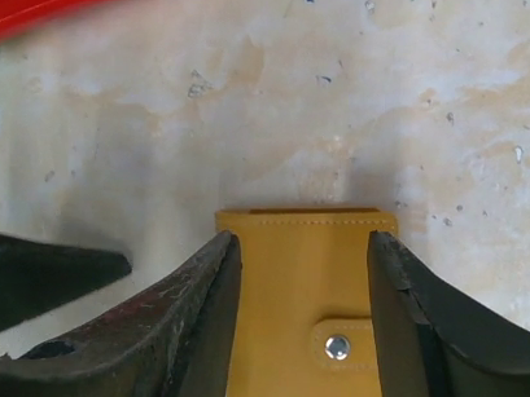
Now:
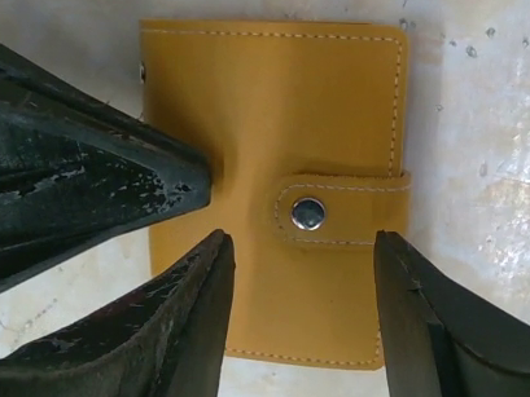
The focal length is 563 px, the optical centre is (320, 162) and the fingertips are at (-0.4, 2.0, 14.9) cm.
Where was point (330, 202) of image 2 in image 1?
[352, 338]
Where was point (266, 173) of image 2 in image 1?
[308, 320]
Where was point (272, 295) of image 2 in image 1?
out of view
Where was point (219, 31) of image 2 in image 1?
[267, 221]
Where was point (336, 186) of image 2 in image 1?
[356, 326]
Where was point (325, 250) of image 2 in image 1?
[351, 373]
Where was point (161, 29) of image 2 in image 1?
[228, 220]
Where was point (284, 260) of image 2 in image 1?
[321, 382]
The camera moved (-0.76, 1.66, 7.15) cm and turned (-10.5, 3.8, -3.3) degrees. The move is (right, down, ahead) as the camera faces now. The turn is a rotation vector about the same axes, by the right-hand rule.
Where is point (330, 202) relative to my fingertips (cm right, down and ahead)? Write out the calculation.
In image 1: (352, 338)
Lens distortion: small
Corrected for the turn = (352, 338) rotated by (10.5, -3.8, 3.3) degrees = (307, 230)
Parallax in y = 230 - 202 = 28 px
Pixels from centre = 230 - 162 = 68 px
Depth = (focal length * move down - pixels from centre * move ahead) / parallax = (563 * 1.66 - 68 * 7.15) / 28 = (934.58 - 486.2) / 28 = 448.38 / 28 = 16.0 cm
Right of the camera = (x - centre x) * depth / focal length = (330 - 320) * 16.0 / 563 = 0.3 cm
Down from the camera = (y - centre y) * depth / focal length = (202 - 162) * 16.0 / 563 = 1.1 cm
Offset = (right, down, depth) - fingertips = (0.3, 1.1, 16.0) - (-0.4, 2.0, 14.9) = (0.7, -0.9, 1.1) cm
Between the fingers? maybe
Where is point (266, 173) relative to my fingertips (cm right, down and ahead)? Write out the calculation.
In image 1: (308, 320)
Lens distortion: small
Corrected for the turn = (308, 320) rotated by (10.5, -3.8, 3.3) degrees = (266, 211)
Parallax in y = 211 - 173 = 38 px
Pixels from centre = 211 - 162 = 49 px
Depth = (focal length * move down - pixels from centre * move ahead) / parallax = (563 * 1.66 - 49 * 7.15) / 38 = (934.58 - 350.35) / 38 = 584.23 / 38 = 15.4 cm
Right of the camera = (x - centre x) * depth / focal length = (266 - 320) * 15.4 / 563 = -1.5 cm
Down from the camera = (y - centre y) * depth / focal length = (173 - 162) * 15.4 / 563 = 0.3 cm
Offset = (right, down, depth) - fingertips = (-1.5, 0.3, 15.4) - (-0.4, 2.0, 14.9) = (-1.1, -1.7, 0.5) cm
Between the fingers? no
